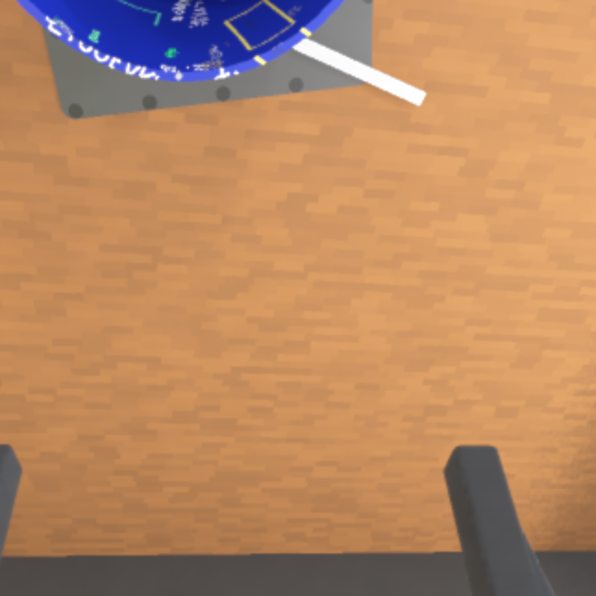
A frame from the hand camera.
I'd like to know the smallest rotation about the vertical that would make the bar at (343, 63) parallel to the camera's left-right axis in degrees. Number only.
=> 25
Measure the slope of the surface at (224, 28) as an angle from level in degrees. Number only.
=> 81
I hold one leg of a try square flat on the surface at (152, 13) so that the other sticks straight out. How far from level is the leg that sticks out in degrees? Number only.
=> 15
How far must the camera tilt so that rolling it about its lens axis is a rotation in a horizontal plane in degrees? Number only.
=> 31
